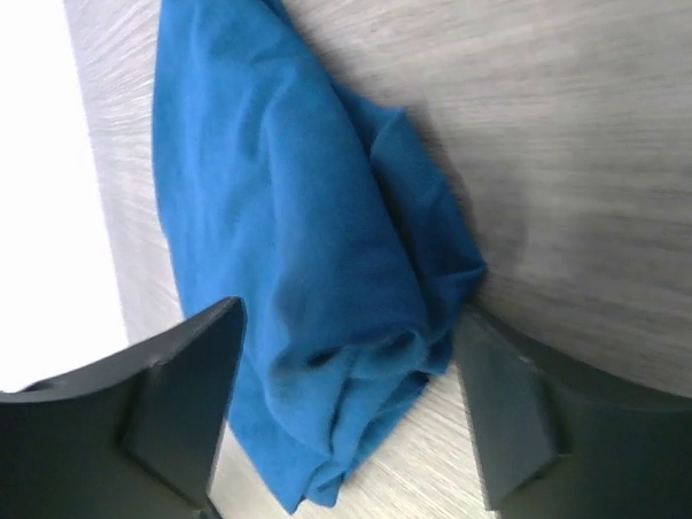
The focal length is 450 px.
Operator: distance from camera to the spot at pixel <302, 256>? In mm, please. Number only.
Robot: 135
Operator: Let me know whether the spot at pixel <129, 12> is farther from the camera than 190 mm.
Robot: Yes.
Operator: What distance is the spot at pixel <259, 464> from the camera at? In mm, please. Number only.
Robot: 248
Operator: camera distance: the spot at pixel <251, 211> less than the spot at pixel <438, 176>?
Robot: No.
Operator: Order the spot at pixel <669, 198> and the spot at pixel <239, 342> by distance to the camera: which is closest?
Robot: spot at pixel <669, 198>
